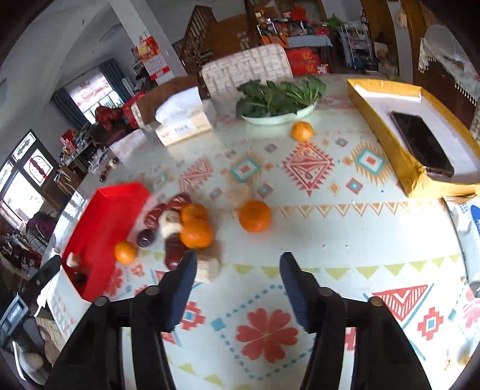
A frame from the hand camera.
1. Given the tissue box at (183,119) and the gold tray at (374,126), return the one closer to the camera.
Closer: the gold tray
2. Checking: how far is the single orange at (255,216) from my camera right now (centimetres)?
It's roughly 18.2 centimetres from the lens.
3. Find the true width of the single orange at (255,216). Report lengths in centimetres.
I'd estimate 3.6 centimetres.
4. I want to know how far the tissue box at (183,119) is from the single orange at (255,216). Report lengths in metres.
Somewhere around 0.324 metres.
